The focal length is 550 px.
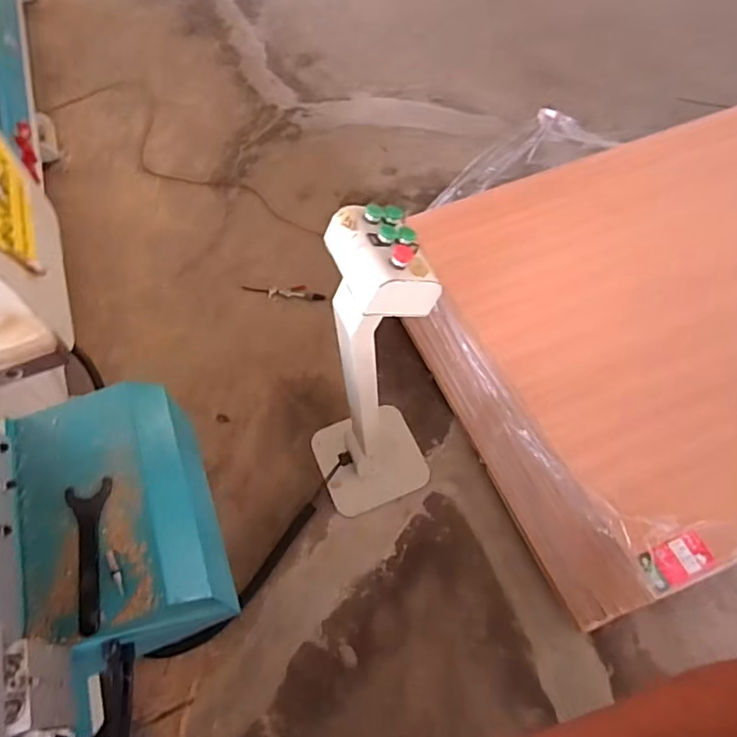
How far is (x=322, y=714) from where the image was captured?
4.524ft

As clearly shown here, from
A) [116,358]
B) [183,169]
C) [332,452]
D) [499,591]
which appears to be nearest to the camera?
[499,591]

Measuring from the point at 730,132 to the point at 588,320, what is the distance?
0.97m

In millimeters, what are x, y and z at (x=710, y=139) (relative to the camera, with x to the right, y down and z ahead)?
(1285, -862, 2068)

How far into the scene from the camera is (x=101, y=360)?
2020mm

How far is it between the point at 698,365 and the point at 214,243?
1.82 meters

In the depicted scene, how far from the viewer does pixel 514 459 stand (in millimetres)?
1511

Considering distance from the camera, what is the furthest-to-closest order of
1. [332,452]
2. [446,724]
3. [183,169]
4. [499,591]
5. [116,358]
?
[183,169] > [116,358] > [332,452] > [499,591] > [446,724]

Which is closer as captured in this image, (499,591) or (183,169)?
(499,591)

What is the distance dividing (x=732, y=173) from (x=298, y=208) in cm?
165.6

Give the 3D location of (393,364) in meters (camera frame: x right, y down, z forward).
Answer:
(0.085, -0.012, 1.905)

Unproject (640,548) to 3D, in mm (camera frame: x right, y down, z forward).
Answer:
(601, 398, 1214)

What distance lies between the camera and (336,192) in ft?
7.72

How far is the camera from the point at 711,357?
174.1 cm

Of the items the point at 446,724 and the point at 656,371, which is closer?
the point at 446,724

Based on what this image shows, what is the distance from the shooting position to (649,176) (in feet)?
6.77

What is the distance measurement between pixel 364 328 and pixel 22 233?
26.41 inches

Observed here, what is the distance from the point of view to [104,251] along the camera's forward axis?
7.211 feet

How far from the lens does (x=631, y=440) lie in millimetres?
1682

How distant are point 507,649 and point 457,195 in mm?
1703

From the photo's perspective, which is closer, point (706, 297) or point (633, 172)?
point (706, 297)

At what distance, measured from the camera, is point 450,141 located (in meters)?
2.60

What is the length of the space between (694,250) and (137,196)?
221.4cm
